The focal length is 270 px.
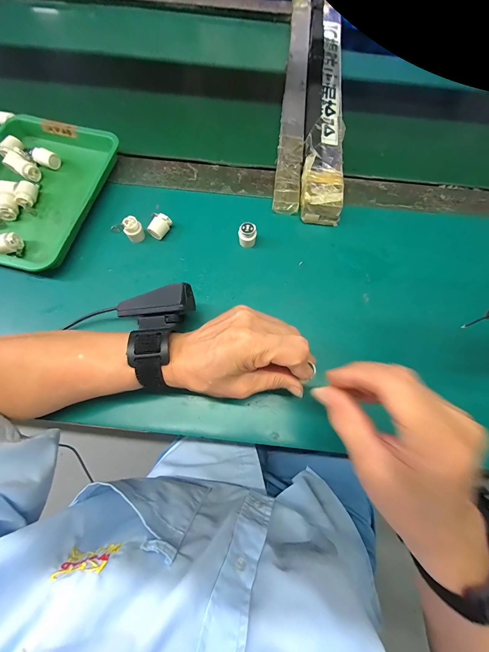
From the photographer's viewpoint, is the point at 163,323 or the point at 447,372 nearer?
the point at 163,323

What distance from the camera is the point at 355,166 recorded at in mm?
396

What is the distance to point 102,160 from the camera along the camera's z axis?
35.0 cm

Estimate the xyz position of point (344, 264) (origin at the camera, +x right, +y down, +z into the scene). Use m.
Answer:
(0.126, -0.078, 0.336)

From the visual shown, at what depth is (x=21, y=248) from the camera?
12.99 inches

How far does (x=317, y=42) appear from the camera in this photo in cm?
43.9

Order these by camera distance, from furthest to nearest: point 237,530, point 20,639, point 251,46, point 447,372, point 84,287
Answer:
point 251,46 → point 84,287 → point 447,372 → point 237,530 → point 20,639

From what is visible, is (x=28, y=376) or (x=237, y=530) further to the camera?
(x=237, y=530)

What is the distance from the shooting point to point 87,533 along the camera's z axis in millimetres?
220

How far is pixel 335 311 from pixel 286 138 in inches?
10.30

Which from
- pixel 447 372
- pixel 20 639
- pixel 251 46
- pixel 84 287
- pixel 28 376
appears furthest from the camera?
pixel 251 46

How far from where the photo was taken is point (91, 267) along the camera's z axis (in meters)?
0.33

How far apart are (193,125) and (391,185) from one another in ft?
1.16

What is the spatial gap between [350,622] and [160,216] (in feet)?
1.37

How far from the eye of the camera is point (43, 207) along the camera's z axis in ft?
1.15

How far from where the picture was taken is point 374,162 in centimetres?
40.4

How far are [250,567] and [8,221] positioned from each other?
45.6 cm

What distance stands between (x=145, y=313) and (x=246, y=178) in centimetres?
24.6

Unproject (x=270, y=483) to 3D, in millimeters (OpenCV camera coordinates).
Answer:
(39, 228, 399)

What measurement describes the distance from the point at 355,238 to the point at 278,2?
555 mm

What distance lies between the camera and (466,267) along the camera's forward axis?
1.006 feet

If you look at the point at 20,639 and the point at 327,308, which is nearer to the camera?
the point at 20,639

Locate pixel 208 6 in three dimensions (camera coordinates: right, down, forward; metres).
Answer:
(-0.070, -0.628, 0.521)
